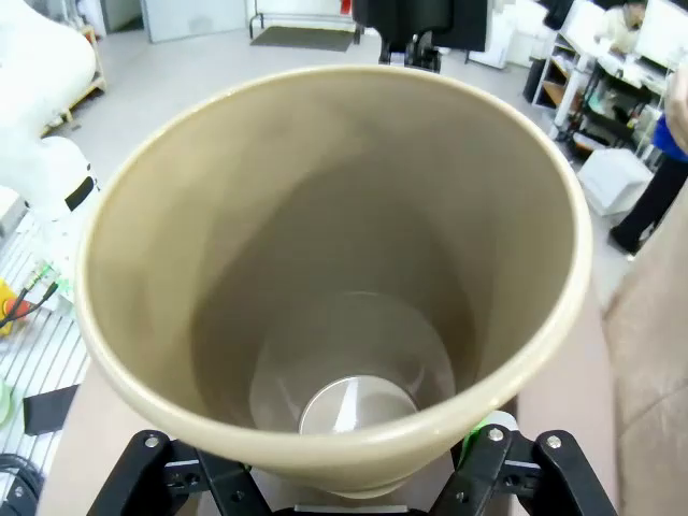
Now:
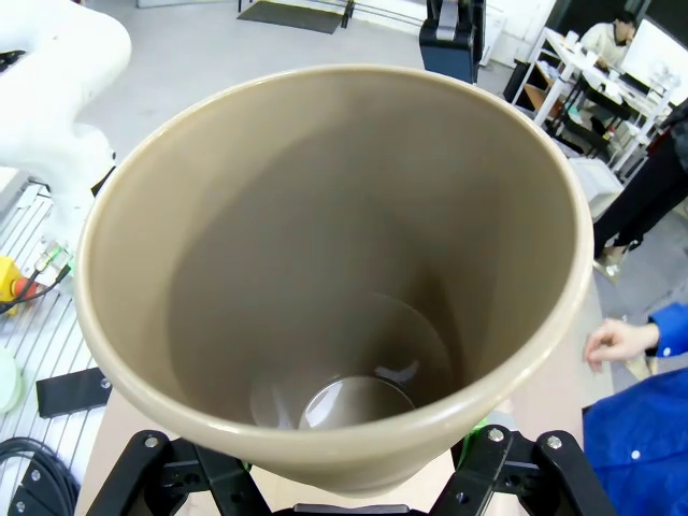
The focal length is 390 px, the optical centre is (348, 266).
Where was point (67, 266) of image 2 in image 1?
[54, 283]
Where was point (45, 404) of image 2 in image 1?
[31, 421]
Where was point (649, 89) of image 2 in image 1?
[667, 70]
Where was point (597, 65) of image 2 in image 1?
[611, 51]
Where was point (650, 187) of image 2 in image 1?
[680, 169]
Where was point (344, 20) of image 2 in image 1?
[356, 37]
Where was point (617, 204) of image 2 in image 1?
[648, 194]
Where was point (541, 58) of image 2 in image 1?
[555, 52]
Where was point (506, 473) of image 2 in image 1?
on the gripper
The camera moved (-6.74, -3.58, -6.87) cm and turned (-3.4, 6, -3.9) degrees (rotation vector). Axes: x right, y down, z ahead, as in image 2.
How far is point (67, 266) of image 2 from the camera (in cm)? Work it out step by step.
Same point in image 1: (54, 283)
Lens distortion: too large to triangulate
Depth ~ 52.7 cm
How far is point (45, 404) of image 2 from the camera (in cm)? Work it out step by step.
Same point in image 1: (31, 421)
Lens distortion: too large to triangulate
Depth ~ 43.3 cm
